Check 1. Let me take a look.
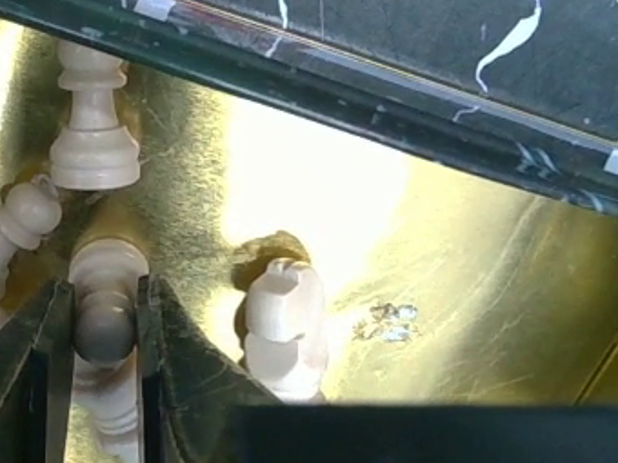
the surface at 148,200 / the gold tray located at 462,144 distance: 2.6 inches.
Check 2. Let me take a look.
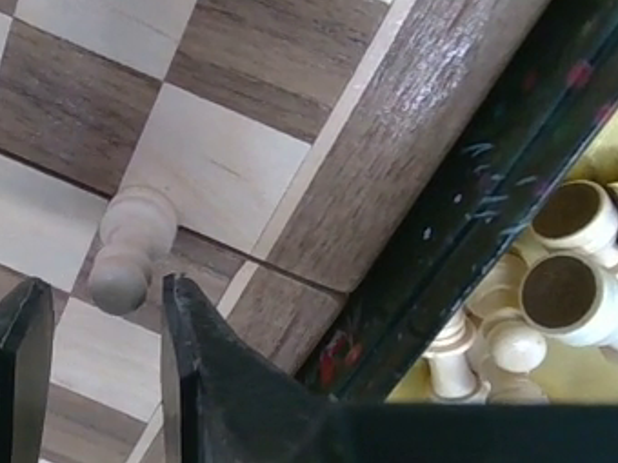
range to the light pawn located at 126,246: 5.7 inches.
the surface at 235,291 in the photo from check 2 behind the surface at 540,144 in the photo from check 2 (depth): 1.7 inches.
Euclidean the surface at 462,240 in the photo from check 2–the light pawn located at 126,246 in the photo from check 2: 2.3 inches.
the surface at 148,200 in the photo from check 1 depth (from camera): 6.0 inches.
